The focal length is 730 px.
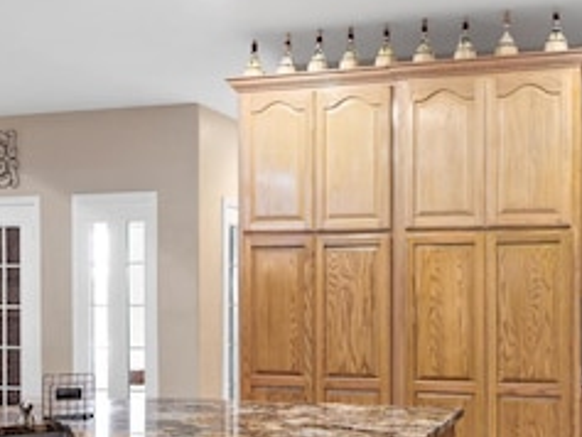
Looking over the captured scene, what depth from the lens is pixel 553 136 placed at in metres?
3.56

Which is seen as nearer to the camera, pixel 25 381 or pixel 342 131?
pixel 342 131

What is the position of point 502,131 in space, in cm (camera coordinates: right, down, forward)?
(108, -44, 368)

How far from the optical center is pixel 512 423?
3.43 meters

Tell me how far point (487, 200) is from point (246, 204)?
4.47 feet

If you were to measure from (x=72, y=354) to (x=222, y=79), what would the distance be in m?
2.42

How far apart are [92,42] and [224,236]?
1.77 metres

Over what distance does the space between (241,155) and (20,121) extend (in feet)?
9.12

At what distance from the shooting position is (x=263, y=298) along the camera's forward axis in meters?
4.15

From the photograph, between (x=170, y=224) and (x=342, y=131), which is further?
(x=170, y=224)

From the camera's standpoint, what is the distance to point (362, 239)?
394 cm

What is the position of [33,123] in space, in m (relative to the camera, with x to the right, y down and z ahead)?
(-1.91, -0.68, 6.43)

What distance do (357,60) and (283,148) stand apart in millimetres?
665

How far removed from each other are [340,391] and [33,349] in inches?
127

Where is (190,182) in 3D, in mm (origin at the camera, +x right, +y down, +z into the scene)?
(-684, -230, 5767)

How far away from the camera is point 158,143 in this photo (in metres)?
5.95

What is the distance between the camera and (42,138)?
6.37 m

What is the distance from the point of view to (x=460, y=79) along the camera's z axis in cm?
380

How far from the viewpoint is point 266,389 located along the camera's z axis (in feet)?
13.4

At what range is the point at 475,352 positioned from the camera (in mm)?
3569
